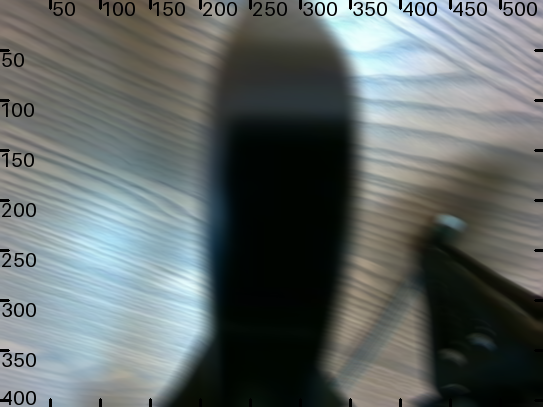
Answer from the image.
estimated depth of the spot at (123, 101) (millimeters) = 175
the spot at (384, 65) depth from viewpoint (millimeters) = 183
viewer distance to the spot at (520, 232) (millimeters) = 244
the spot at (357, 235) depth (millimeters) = 231
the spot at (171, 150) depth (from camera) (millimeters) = 191
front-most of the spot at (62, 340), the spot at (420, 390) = spot at (62, 340)
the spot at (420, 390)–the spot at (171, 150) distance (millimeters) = 287
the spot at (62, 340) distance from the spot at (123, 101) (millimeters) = 181
